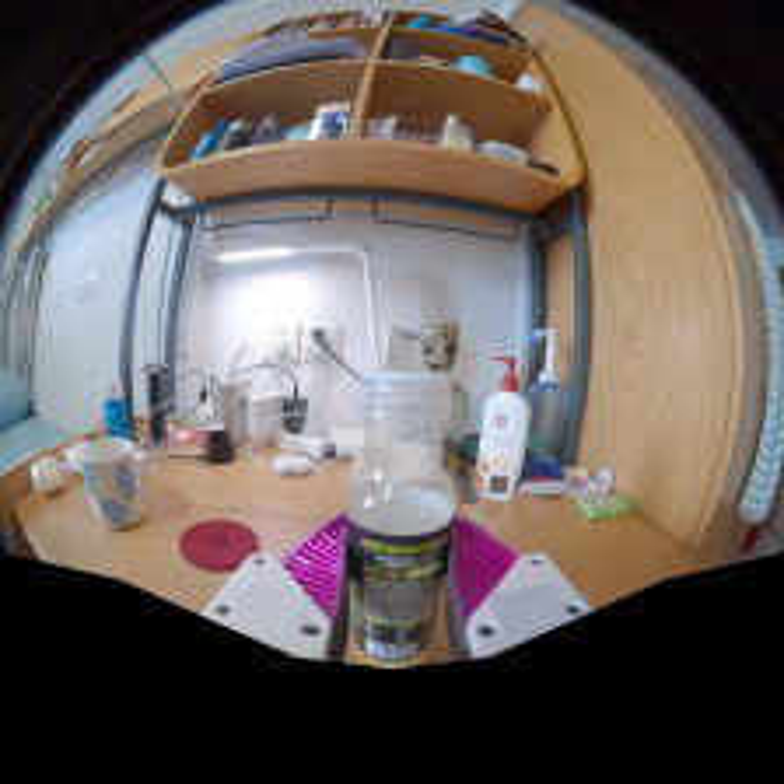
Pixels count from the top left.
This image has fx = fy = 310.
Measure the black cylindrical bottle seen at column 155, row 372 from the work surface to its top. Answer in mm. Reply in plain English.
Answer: The black cylindrical bottle seen at column 155, row 372 rises 150 millimetres from the work surface.
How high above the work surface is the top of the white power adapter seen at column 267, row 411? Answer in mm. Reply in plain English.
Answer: Measured up from the work surface, the highest point of the white power adapter seen at column 267, row 411 is at 99 millimetres.
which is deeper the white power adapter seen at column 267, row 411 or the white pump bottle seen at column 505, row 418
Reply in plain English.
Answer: Comparing the white power adapter seen at column 267, row 411 with the white pump bottle seen at column 505, row 418, the object at greater depth is the white power adapter.
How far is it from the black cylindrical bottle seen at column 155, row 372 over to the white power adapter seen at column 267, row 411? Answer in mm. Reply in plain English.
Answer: Straight-line distance, the black cylindrical bottle seen at column 155, row 372 to the white power adapter seen at column 267, row 411: 242 millimetres.
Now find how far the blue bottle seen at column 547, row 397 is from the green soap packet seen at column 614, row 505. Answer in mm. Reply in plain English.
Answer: Between the green soap packet seen at column 614, row 505 and the blue bottle seen at column 547, row 397, the distance is 304 millimetres.
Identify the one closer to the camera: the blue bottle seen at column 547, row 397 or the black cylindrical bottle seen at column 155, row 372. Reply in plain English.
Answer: Between the black cylindrical bottle seen at column 155, row 372 and the blue bottle seen at column 547, row 397, the nearer to the camera turns out to be the black cylindrical bottle.
